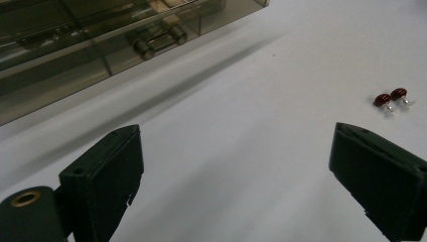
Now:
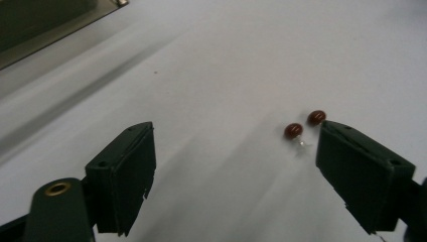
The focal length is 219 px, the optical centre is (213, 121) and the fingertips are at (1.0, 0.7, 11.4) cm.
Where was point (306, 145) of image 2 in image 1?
[393, 109]
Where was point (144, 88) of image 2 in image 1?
[267, 64]
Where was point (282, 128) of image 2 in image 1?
[374, 97]
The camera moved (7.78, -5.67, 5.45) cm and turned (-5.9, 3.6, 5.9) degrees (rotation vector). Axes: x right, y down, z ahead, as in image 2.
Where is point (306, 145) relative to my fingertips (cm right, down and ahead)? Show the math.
In image 1: (393, 109)
Lens distortion: small
Corrected for the turn = (393, 109) rotated by (5.9, -3.6, -5.9) degrees = (370, 70)
Shift in y = 70 - 145 = -75 px
Pixels from centre = 70 - 121 = -51 px
Depth = (focal length * move down - pixels from centre * move ahead) / shift = (219 * (-5.67) - (-51) * 5.45) / (-75) = (-1241.73 - (-277.95)) / (-75) = -963.78 / (-75) = 12.9 cm
Right of the camera = (x - centre x) * depth / focal length = (306 - 213) * 12.9 / 219 = 5.5 cm
Down from the camera = (y - centre y) * depth / focal length = (145 - 121) * 12.9 / 219 = 1.4 cm
Offset = (right, down, depth) - fingertips = (5.5, 1.4, 12.9) - (1.0, 0.7, 11.4) = (4.5, 0.7, 1.5) cm
Is that point where the fingertips would close? maybe
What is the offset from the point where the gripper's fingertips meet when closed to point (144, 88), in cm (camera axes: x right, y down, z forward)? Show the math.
In image 1: (267, 64)
Lens distortion: small
Corrected for the turn = (267, 64) rotated by (5.9, -3.6, -5.9) degrees = (247, 35)
Shift in x = 247 - 144 = 103 px
Pixels from centre = 247 - 213 = 34 px
Depth = (focal length * move right - pixels from centre * move ahead) / shift = (219 * 7.78 - 34 * 5.45) / 103 = (1703.82 - 185.3) / 103 = 1518.52 / 103 = 14.7 cm
Right of the camera = (x - centre x) * depth / focal length = (144 - 213) * 14.7 / 219 = -4.6 cm
Down from the camera = (y - centre y) * depth / focal length = (88 - 121) * 14.7 / 219 = -2.2 cm
Offset = (right, down, depth) - fingertips = (-4.6, -2.2, 14.7) - (1.0, 0.7, 11.4) = (-5.6, -2.9, 3.3) cm
Is that point where the fingertips would close? no
